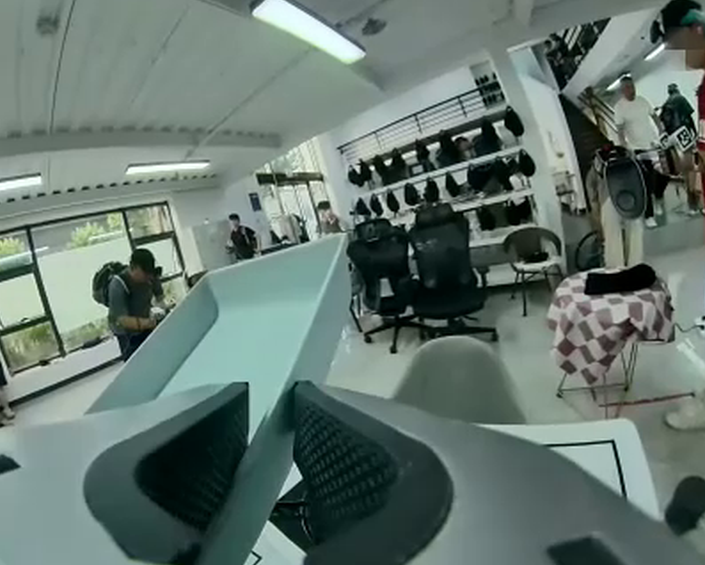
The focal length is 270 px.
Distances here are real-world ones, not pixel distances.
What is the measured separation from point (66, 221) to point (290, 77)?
3978 millimetres

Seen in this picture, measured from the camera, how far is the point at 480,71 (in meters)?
6.761

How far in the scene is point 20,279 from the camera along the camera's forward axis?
1990 mm

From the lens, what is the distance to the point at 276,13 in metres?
1.080

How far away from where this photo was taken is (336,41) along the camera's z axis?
1.577 metres

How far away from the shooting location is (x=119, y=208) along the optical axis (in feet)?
10.769

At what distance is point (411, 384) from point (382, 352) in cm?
158.0

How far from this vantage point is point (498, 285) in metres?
3.061

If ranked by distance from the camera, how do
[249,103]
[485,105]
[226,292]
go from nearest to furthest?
[226,292], [249,103], [485,105]

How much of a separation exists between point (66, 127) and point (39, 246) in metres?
2.367

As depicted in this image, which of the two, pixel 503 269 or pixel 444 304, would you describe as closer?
pixel 444 304

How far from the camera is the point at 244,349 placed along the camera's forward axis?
0.183m

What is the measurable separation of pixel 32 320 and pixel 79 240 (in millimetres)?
1464

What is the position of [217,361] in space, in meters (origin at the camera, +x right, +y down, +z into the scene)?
(-0.097, 0.062, 0.182)

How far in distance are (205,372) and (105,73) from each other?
2.499 metres

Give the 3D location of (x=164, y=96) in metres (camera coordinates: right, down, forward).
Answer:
(-1.665, -1.760, 1.747)

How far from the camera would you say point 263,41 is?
1639 millimetres

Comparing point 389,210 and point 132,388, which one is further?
point 389,210

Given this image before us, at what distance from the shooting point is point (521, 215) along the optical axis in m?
2.724

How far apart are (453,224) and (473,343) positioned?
169.9cm

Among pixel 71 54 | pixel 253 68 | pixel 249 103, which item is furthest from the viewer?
pixel 249 103

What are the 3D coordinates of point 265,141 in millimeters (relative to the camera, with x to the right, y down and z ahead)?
(-1256, -2195, 3666)

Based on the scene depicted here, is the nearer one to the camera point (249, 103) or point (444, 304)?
point (444, 304)
